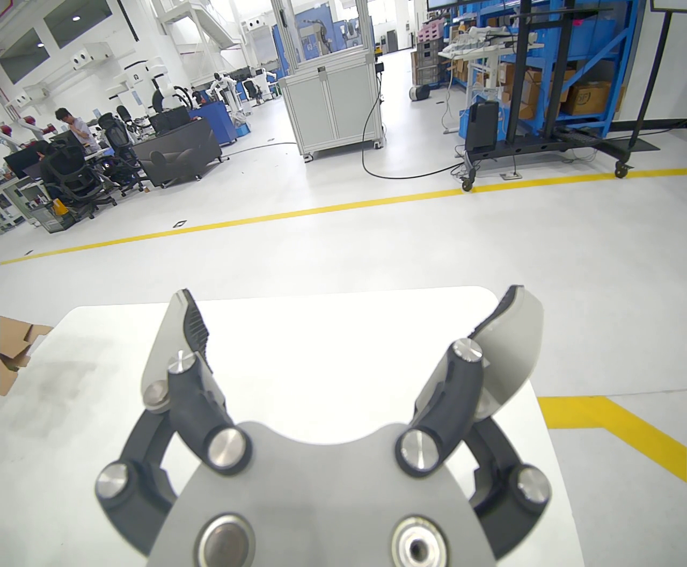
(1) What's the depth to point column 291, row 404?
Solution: Roughly 35.6 centimeters.
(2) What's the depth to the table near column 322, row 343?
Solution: Roughly 41.4 centimeters.
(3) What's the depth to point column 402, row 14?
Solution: Roughly 496.6 centimeters.
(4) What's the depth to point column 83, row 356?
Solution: Roughly 51.3 centimeters.
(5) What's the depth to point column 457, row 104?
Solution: Roughly 343.2 centimeters.
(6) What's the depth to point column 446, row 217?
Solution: Roughly 160.1 centimeters.
